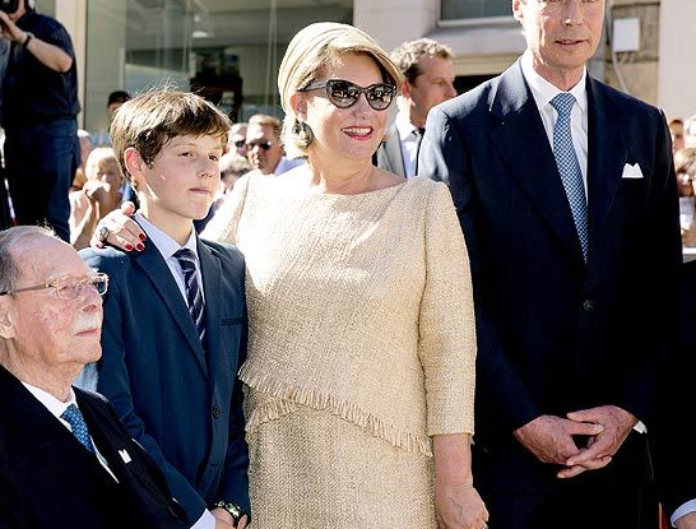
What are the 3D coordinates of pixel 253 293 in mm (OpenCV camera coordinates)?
(-243, 75, 3175)

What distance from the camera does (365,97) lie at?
3083mm

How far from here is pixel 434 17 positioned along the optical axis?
36.6 feet

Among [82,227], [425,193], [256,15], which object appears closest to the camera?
[425,193]

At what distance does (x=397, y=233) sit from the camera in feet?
10.0

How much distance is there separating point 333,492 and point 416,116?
3.13 metres

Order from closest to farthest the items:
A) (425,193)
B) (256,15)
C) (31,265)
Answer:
(31,265), (425,193), (256,15)

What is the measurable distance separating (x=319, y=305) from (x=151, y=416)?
0.49 metres

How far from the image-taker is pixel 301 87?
10.3 ft

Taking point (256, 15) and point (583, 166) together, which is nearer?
point (583, 166)

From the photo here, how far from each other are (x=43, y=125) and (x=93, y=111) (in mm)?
7309

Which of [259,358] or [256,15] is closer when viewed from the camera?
[259,358]

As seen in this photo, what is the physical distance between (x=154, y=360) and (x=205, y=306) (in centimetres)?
19

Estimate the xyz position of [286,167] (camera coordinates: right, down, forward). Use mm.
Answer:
(-366, -573, 7340)

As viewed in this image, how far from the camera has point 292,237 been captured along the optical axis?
3.15m

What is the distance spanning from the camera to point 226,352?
305 centimetres

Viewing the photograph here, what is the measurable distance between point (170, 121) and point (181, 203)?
0.20m

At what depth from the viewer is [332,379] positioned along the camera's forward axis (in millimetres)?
3035

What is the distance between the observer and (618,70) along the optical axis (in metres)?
10.4

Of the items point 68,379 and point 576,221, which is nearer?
point 68,379

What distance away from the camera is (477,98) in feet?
11.2

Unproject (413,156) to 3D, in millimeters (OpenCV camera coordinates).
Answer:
(293, -484, 5543)

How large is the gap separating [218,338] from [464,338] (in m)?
0.61
